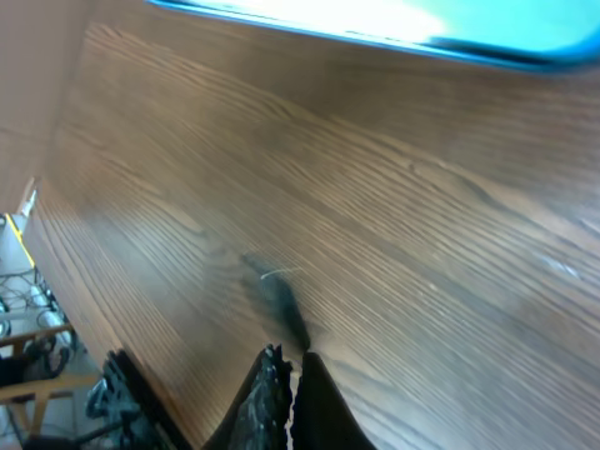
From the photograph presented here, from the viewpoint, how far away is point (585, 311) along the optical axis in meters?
0.24

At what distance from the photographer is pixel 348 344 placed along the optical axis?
1.077 ft

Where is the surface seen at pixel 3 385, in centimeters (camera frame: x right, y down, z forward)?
(-128.3, 69.4, 173.3)

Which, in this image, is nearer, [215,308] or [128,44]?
[215,308]

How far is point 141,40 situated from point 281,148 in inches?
12.88

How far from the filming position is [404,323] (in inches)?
11.89

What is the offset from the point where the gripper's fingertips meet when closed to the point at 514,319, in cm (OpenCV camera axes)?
(13.8, 2.6, 16.4)

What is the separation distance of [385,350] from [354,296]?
4.7cm

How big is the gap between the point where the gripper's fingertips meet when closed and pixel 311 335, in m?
0.26

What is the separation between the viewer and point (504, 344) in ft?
0.86

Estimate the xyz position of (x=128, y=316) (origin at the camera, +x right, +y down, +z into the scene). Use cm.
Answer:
(-22.1, 11.8, 52.0)

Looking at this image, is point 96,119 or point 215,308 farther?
point 96,119

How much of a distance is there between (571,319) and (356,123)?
0.21 m

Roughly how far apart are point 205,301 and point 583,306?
33.4 centimetres

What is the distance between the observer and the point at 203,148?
461 millimetres

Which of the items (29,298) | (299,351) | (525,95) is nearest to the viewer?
(525,95)

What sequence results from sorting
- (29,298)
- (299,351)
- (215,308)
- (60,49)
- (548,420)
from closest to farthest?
1. (548,420)
2. (299,351)
3. (215,308)
4. (60,49)
5. (29,298)

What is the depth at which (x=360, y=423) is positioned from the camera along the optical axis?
315 mm

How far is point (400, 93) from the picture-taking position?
0.32 m

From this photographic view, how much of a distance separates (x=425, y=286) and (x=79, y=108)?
0.63 m

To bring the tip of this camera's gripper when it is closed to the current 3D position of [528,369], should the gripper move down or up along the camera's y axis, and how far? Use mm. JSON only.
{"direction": "down", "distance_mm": 56}

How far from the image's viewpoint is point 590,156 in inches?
9.56

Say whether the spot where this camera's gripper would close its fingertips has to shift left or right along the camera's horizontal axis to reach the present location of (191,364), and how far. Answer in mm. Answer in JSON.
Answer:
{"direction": "left", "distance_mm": 116}

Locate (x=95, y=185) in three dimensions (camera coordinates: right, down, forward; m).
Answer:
(-0.306, -0.059, 0.603)

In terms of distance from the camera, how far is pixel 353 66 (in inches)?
13.84

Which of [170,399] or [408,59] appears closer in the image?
[408,59]

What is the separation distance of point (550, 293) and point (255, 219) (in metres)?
0.26
